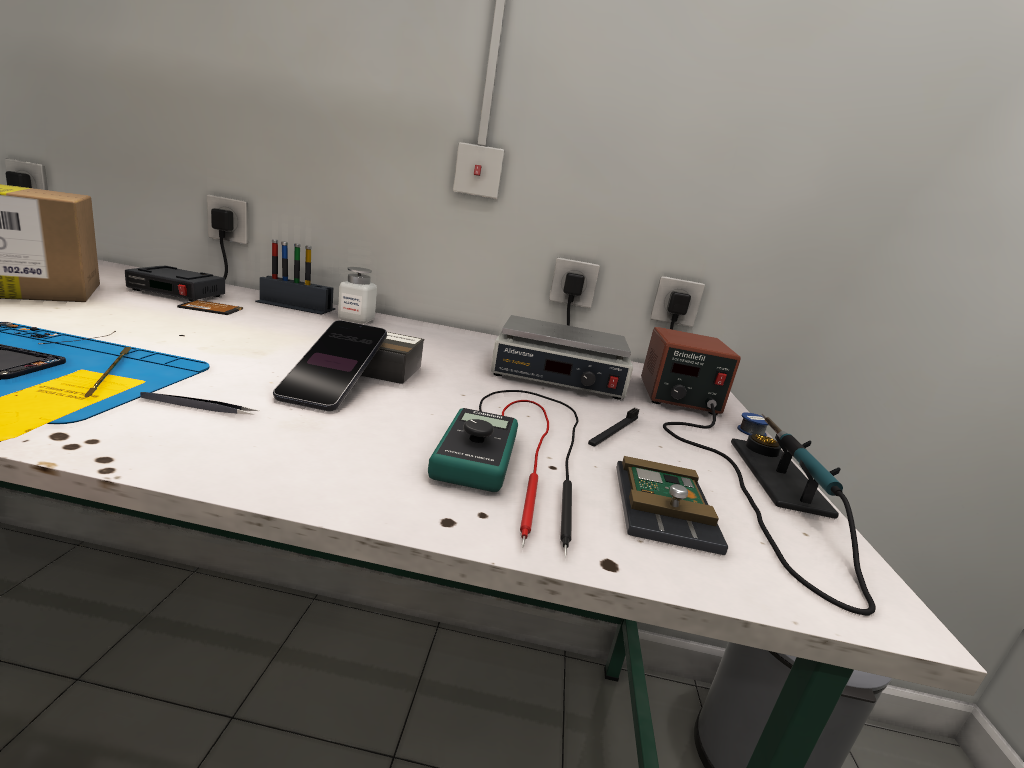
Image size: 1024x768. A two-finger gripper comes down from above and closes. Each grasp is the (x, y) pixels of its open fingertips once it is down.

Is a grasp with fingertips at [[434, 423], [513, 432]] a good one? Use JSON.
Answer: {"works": false, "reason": "off_balance"}

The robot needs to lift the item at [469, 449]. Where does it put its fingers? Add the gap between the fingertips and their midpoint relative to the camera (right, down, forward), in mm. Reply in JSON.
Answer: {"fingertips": [[434, 443], [520, 460]], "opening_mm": 89, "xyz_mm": [-35, 69, 511]}

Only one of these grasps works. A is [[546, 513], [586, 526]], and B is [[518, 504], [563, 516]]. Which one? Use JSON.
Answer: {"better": "A", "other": "finger_hits_object"}

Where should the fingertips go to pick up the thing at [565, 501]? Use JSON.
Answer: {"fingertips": [[548, 512], [582, 518]]}

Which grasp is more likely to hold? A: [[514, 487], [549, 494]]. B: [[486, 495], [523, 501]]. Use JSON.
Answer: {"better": "A", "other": "finger_hits_object"}

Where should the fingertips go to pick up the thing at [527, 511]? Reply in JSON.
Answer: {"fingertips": [[512, 504], [544, 511]]}

